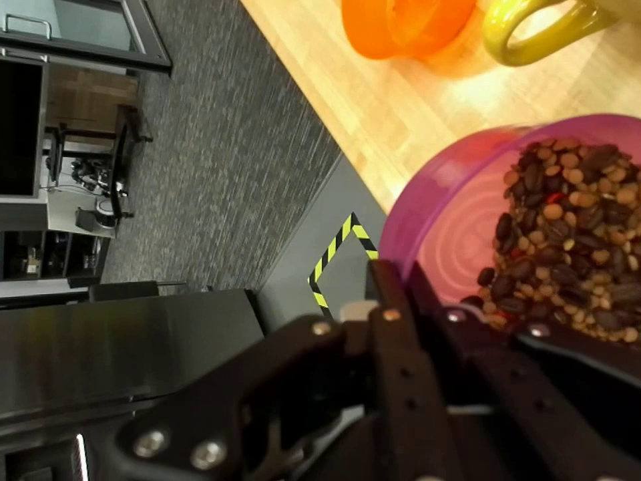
- pixel [65, 278] further than 9 ft from cam
a. Yes
b. No
- a
- Camera-to-pixel [1, 145] range?
a. 7.9 ft
b. 5.1 ft
c. 12.2 ft
- c
- Of pixel [141, 236] and pixel [139, 41], which sits deeper in the scene?
a. pixel [139, 41]
b. pixel [141, 236]
- b
- For this photo, is pixel [153, 153] or pixel [166, 308] closer to the camera?
a. pixel [153, 153]
b. pixel [166, 308]
- b
- Judging from the image, how far is pixel [139, 41] from pixel [153, 153]?
a. 4.3 ft
b. 3.0 ft
- b
